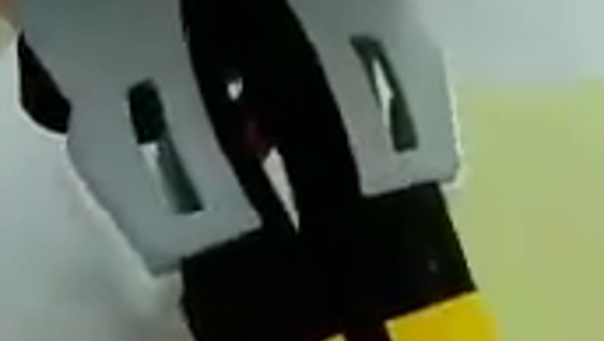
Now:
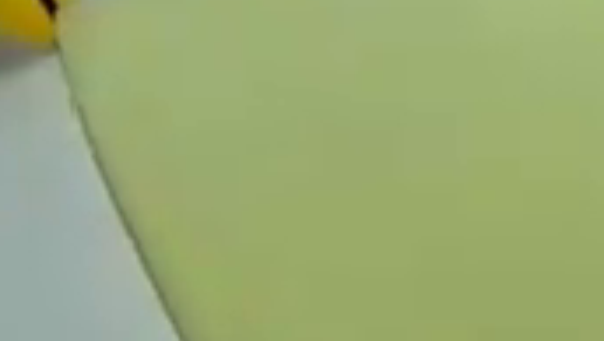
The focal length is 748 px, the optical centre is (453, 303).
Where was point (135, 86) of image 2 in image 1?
hidden
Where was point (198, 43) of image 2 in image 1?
[533, 256]
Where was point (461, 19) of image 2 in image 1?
out of view
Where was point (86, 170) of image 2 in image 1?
out of view
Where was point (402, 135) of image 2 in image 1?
out of view
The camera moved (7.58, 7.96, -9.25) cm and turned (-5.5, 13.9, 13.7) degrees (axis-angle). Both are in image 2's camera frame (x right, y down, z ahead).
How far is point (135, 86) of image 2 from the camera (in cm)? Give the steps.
Same point in image 1: hidden, so can't triangulate
Depth ≈ 27.3 cm
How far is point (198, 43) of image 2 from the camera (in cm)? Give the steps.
Same point in image 1: (533, 256)
Lens distortion: too large to triangulate
Depth ≈ 29.1 cm
